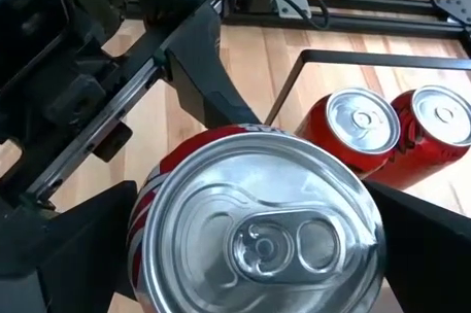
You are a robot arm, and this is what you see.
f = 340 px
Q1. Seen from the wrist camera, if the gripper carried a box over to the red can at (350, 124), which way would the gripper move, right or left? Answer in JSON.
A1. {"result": "right"}

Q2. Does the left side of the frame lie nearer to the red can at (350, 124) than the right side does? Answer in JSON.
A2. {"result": "no"}

